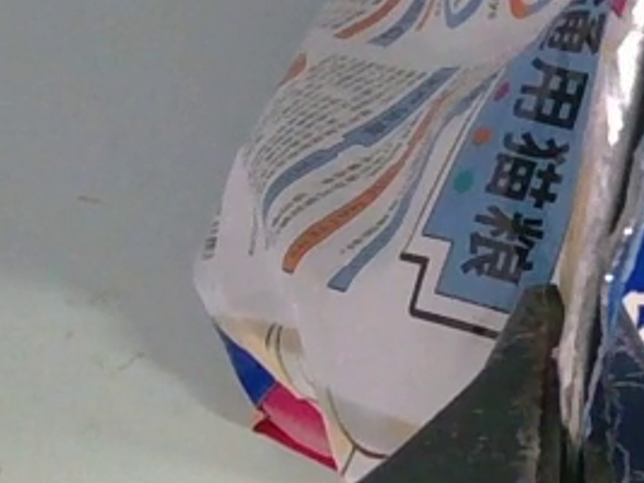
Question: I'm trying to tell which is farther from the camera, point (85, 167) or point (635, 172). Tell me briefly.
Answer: Checking point (85, 167) against point (635, 172), the farther from the camera turns out to be point (85, 167).

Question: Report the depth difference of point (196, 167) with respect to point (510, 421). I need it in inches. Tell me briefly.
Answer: Measured from the camera, point (196, 167) sits behind point (510, 421) by 13.4 in.

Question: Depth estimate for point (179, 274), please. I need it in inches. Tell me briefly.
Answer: Point (179, 274) sits 16.8 in from the camera.

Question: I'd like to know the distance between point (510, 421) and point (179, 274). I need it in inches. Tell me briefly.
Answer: Measured in 3D, the distance from point (510, 421) to point (179, 274) is 13.3 in.

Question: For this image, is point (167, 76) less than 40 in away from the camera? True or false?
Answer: true

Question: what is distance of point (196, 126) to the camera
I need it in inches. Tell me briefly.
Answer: Looking through the camera, point (196, 126) is about 17.3 in away.

